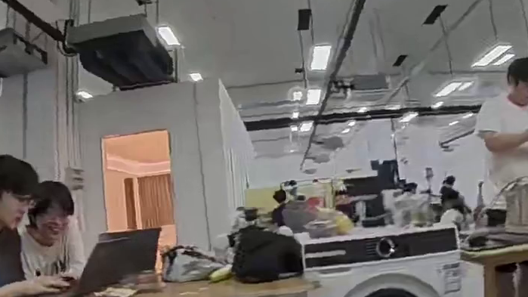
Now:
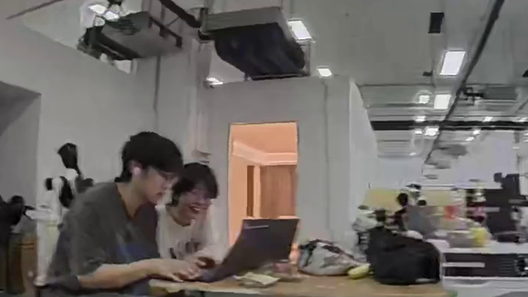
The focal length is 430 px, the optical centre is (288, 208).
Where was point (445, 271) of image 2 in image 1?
[307, 263]
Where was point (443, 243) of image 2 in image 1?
[305, 235]
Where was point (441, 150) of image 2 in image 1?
[318, 145]
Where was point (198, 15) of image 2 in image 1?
[62, 28]
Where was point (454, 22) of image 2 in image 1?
[321, 17]
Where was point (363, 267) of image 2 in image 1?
[225, 268]
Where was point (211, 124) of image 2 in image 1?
[81, 139]
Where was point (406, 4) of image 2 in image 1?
[272, 2]
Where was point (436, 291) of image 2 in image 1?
[301, 284]
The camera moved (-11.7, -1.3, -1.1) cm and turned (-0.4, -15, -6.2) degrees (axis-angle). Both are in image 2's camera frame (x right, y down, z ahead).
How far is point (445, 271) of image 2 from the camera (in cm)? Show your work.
In image 1: (307, 263)
Lens distortion: too large to triangulate
Estimated depth ~ 144.2 cm
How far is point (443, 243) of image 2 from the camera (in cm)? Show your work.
In image 1: (305, 235)
Lens distortion: too large to triangulate
Estimated depth ~ 154.3 cm
